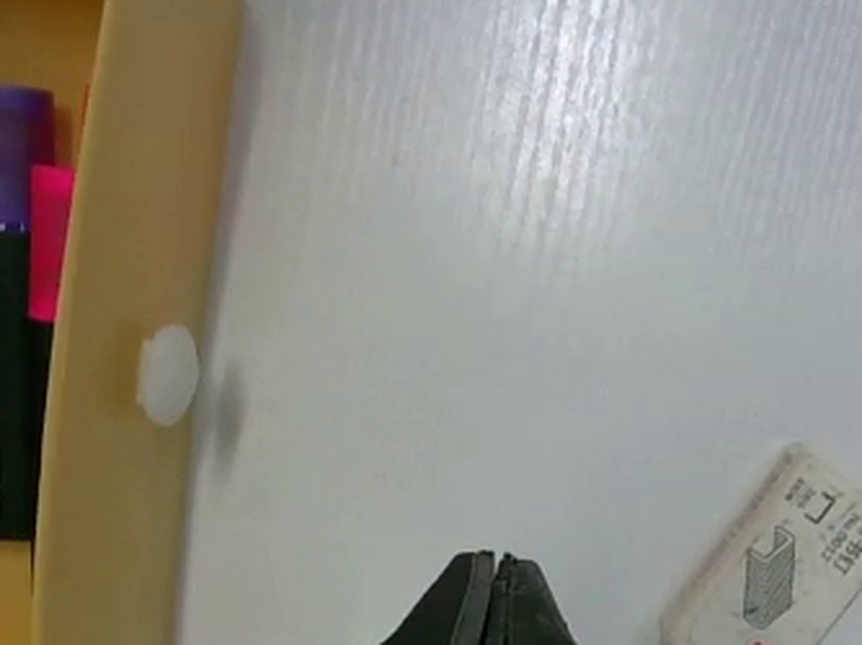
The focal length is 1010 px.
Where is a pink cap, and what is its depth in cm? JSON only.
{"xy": [52, 181], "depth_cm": 21.9}
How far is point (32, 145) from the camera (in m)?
0.229
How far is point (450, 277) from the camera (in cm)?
24.1
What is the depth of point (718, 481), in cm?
24.3
